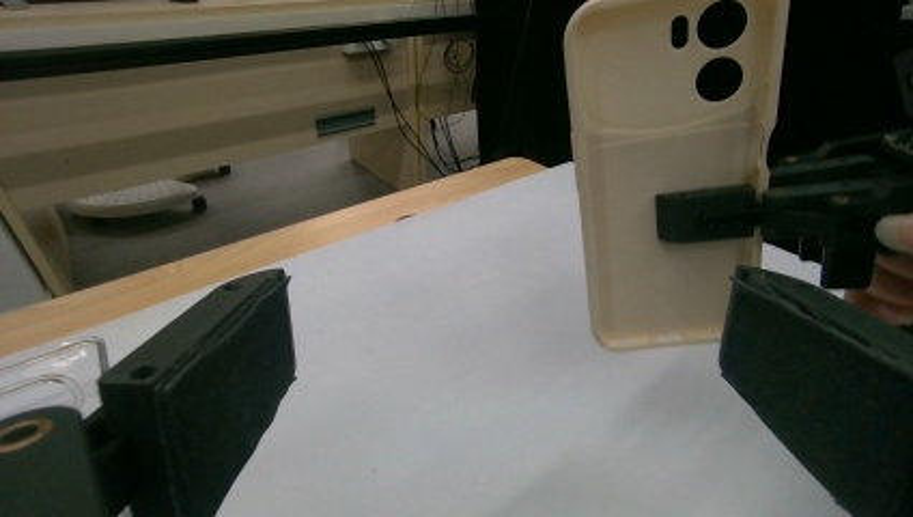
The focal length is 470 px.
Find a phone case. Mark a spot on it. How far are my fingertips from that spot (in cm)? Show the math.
Where the fingertips would meet: at (497, 288), depth ≈ 11.4 cm
Phone case: at (672, 61), depth ≈ 18.9 cm
Forward = object depth - fingertip depth = 18.9 - 11.4 = 7.5 cm
Right of the fingertips ≈ 7.8 cm
Down from the fingertips ≈ -8.8 cm
Total distance = √(forward² + right² + down²) = √(7.5² + 7.8² + (-8.8)²) = 13.9 cm
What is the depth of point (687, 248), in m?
0.223
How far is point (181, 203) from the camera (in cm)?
175.9
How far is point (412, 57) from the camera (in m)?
1.604
